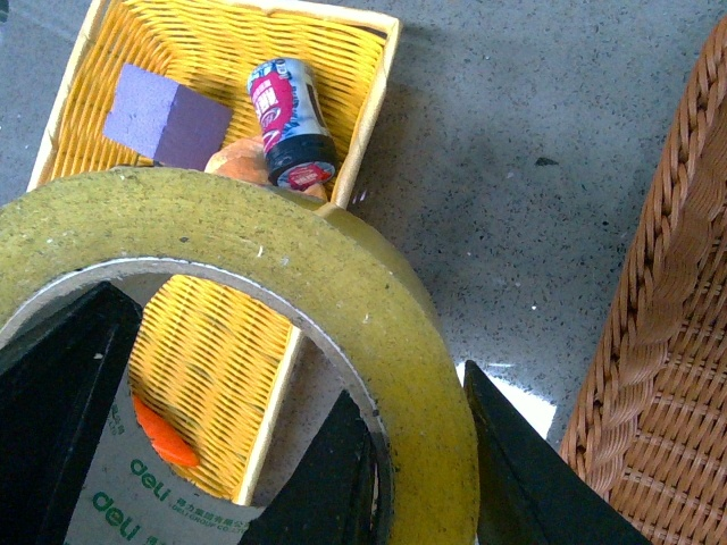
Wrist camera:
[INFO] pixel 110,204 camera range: 8 centimetres
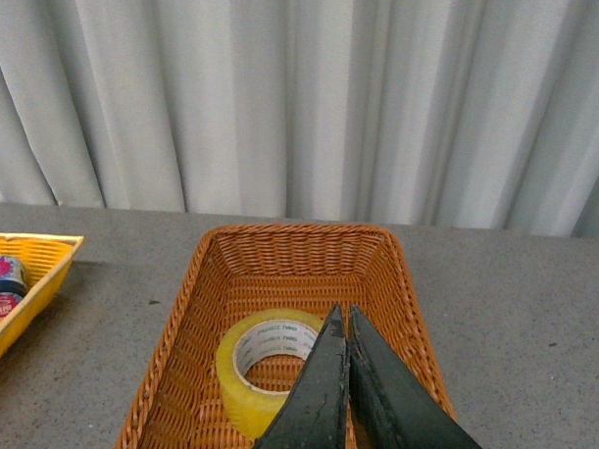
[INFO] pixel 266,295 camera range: 47 centimetres
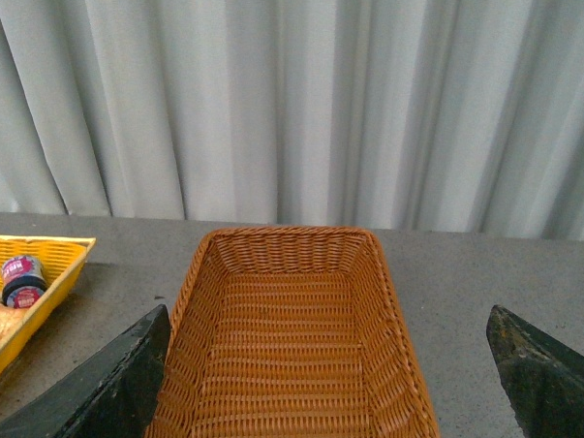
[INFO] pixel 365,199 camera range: 70 centimetres
